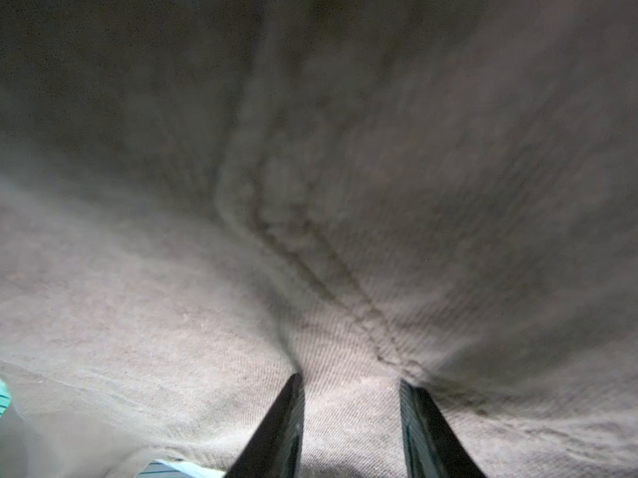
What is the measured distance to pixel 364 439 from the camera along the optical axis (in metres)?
0.118

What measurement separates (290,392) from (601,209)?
87 mm

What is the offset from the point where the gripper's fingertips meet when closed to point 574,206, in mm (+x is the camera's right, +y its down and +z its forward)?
(26, -54, -60)

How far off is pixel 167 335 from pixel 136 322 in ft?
0.035

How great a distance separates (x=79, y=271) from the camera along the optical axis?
8.8 cm

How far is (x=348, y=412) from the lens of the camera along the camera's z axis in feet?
0.341

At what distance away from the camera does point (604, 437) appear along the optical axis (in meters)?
0.057

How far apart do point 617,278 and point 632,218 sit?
0.034 feet

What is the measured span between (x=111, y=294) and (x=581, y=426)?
5.31 inches

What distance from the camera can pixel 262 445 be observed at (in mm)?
68

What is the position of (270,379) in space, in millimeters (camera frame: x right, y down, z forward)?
(-18, 50, 106)

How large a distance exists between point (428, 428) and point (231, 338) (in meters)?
0.065

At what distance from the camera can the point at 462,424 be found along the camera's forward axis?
0.253ft

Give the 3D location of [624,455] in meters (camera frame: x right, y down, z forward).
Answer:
(0.076, 0.051, 0.059)

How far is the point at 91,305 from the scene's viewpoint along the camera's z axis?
100mm

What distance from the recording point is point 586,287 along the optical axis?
4.0 centimetres

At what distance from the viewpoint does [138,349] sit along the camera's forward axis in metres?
0.119

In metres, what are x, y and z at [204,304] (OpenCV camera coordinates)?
(-0.033, 0.018, 0.085)

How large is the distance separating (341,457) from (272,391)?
0.064m
